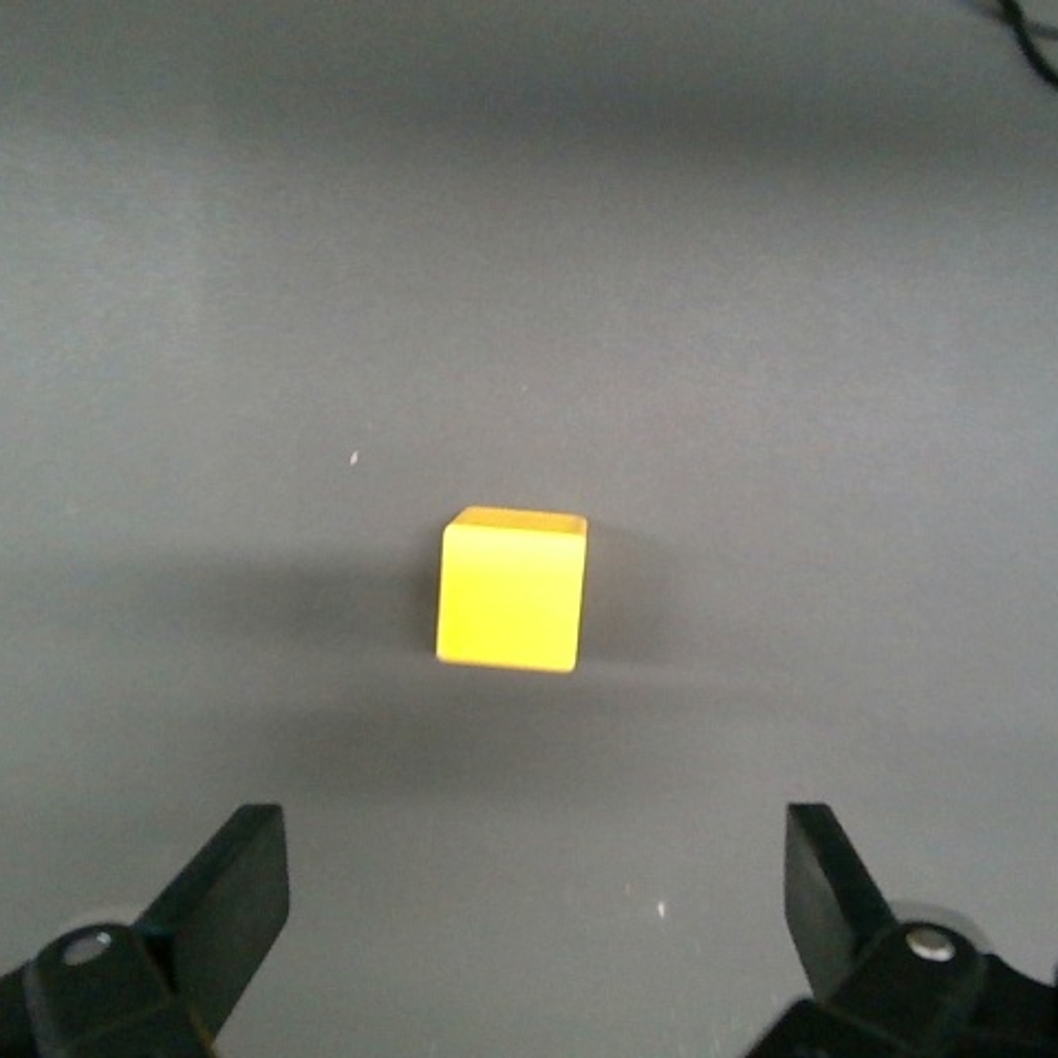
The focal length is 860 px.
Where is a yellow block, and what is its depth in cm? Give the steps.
Location: (512, 563)
Opposite edges: (442, 583), (580, 594)
Size in the image = sqrt((580 - 442)**2 + (594 - 583)**2) = 138 px
Physical size ~ 4.9 cm
Distance from the camera = focal length * physical size / size in the image = 860 * 4.9 / 138 = 30.5 cm
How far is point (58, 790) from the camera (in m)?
0.366
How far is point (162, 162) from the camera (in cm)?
32.9
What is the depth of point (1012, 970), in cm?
10.8
